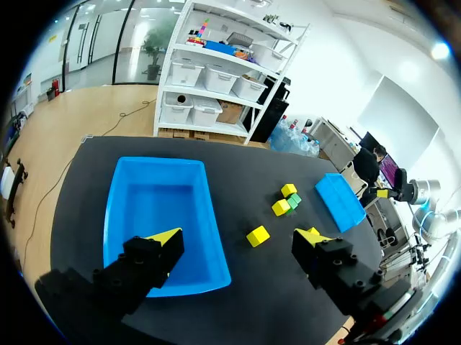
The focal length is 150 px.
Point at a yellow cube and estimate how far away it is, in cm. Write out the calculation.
Location: (260, 233)
Edges: (249, 242), (266, 230)
Apparent size = √((266 − 249)² + (242 − 230)²) = 21 px
Actual size ≈ 4.1 cm
Depth = focal length × actual size ÷ apparent size = 150 × 4.1 ÷ 21 = 29.3 cm
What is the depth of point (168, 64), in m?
0.907
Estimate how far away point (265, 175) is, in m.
0.458
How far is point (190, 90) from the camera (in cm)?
115.5
